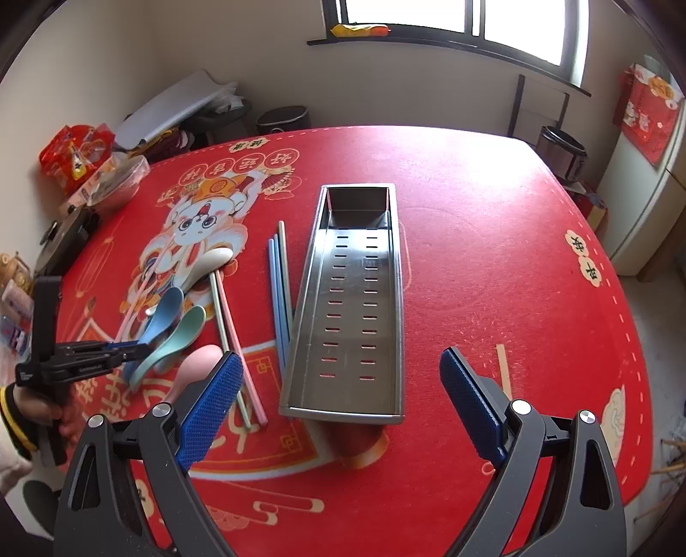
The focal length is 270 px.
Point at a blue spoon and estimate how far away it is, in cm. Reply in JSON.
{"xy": [165, 312], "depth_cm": 27.4}
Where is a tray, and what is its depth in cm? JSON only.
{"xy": [300, 325], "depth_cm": 23.0}
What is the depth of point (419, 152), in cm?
45.1
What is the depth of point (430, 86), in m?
0.937
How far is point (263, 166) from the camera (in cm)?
46.6
